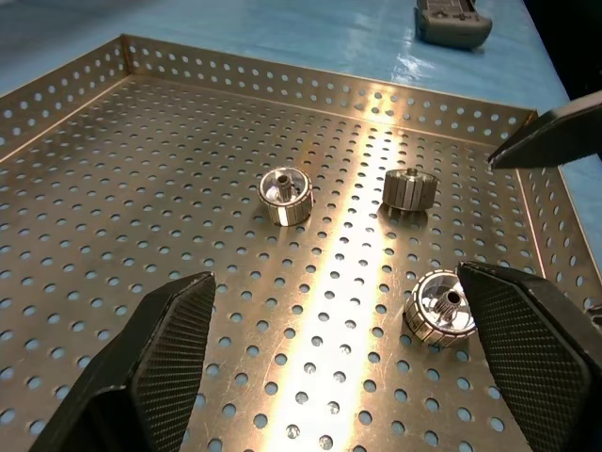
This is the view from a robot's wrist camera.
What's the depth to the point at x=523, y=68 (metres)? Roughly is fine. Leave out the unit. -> 0.44
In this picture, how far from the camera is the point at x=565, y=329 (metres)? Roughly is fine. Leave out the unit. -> 0.07
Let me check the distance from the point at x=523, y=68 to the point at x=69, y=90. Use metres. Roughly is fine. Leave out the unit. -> 0.49
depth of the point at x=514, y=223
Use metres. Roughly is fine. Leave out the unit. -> 0.26
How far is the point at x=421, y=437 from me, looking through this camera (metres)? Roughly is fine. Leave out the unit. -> 0.17
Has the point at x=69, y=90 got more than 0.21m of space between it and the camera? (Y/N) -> Y
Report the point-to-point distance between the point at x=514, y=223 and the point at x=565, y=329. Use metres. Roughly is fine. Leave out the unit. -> 0.22
